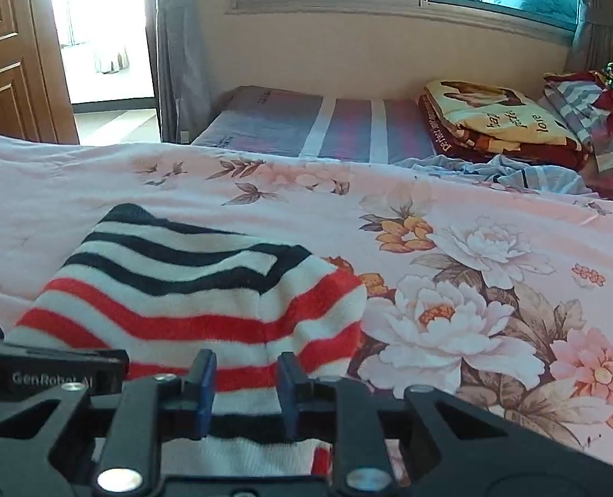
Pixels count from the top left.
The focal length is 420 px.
Between the surface at x=191, y=455 and the surface at x=2, y=16, the greater distance from the camera belongs to the surface at x=2, y=16.
From where the picture was taken, the surface at x=539, y=109 is about 130 centimetres away.
Depth comparison of the surface at x=122, y=181 and the surface at x=175, y=426: the farther is the surface at x=122, y=181.
The estimated depth of the surface at x=263, y=181 from the camera is 46 centimetres.
The distance from the camera to the surface at x=215, y=327 is 24 centimetres.
In the real scene, the surface at x=175, y=426 and the surface at x=191, y=455 are separated by 10 centimetres, point to point.
